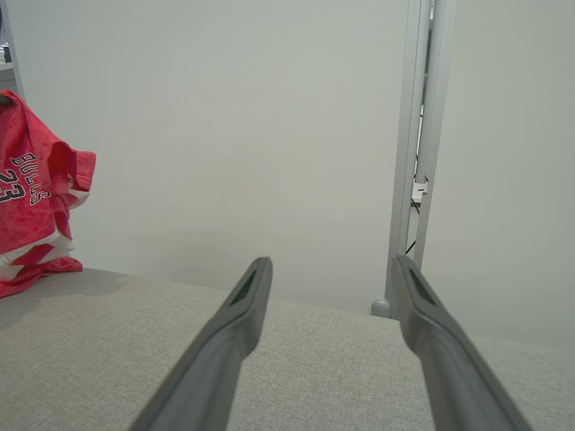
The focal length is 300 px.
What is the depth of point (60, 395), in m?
0.205
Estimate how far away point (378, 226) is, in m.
0.574
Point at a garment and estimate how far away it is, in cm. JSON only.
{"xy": [9, 185], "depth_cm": 33.3}
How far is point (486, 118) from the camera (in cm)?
47.8
